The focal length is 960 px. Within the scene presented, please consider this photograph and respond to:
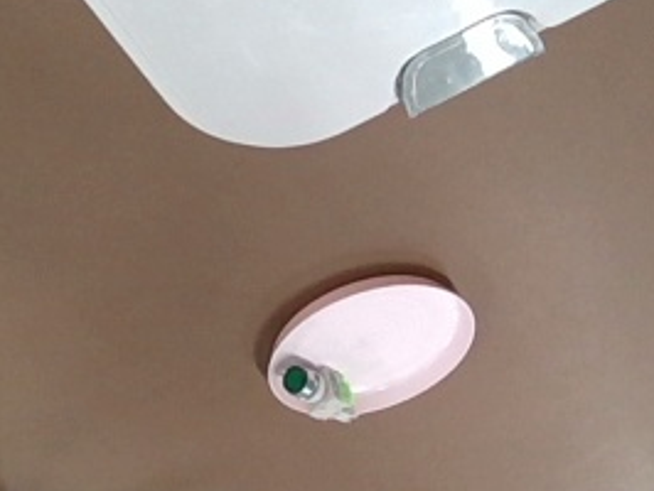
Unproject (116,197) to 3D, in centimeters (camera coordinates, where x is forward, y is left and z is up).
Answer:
(62.7, 13.8, 3.1)

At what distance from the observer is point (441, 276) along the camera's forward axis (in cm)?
78.5

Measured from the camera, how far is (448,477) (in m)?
1.073

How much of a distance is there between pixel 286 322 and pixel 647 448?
604 millimetres

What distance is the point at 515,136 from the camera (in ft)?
2.243

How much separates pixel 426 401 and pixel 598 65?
40.4 cm

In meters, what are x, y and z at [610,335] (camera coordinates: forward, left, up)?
(0.927, -0.276, -0.088)

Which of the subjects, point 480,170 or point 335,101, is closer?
point 335,101

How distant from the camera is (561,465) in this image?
1.131 meters

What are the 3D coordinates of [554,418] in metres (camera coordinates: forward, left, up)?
(1.034, -0.249, -0.190)

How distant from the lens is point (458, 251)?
2.512 ft

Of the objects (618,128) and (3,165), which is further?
(618,128)

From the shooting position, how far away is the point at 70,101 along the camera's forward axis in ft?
1.850

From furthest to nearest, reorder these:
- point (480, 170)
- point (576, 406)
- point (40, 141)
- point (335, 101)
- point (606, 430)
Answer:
1. point (606, 430)
2. point (576, 406)
3. point (480, 170)
4. point (40, 141)
5. point (335, 101)

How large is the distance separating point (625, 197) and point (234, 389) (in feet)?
1.195

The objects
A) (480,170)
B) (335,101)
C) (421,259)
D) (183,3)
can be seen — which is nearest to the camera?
(183,3)

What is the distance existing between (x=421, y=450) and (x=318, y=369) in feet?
0.797

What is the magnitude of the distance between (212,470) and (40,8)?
21.24 inches

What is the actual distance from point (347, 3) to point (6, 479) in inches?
24.76

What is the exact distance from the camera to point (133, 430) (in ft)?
2.745

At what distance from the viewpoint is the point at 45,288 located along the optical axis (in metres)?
0.673

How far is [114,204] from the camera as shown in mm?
632
